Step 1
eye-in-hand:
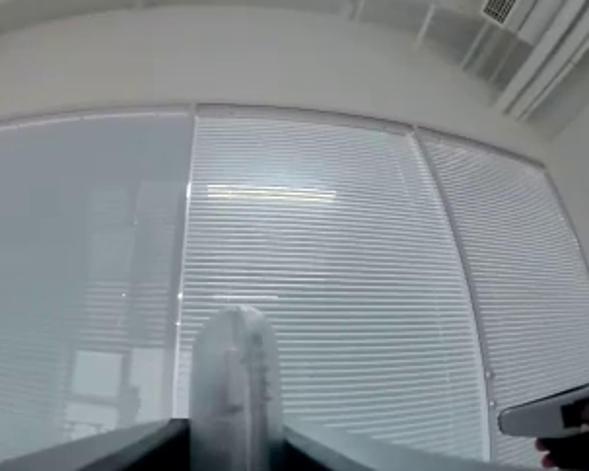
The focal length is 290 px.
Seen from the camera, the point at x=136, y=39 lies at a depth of 132.4 centimeters.
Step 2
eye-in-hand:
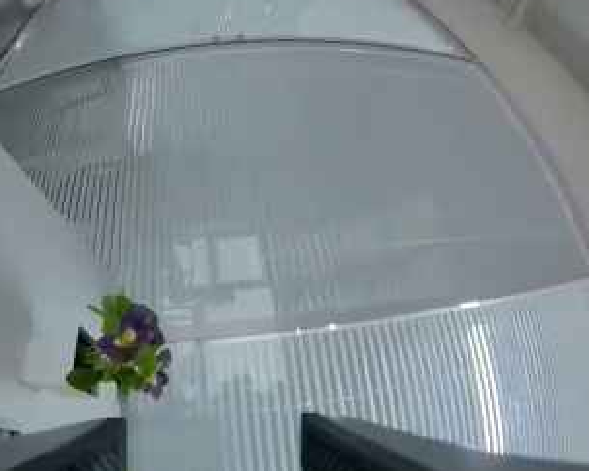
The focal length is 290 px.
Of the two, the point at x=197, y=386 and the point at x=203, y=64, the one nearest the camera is the point at x=197, y=386.
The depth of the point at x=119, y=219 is 61.9 centimeters.
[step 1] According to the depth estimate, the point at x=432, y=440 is 76.2 centimeters from the camera.
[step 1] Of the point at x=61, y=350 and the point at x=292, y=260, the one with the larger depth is the point at x=292, y=260.
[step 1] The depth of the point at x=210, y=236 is 91.6 centimeters.
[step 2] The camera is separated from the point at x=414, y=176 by 84.6 centimeters.
